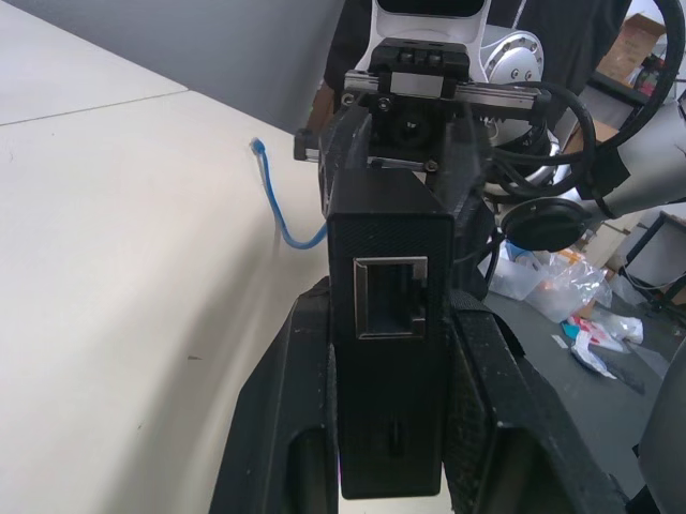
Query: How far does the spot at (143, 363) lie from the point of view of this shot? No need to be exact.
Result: 0.20 m or so.
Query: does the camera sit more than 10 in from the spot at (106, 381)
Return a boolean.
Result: false
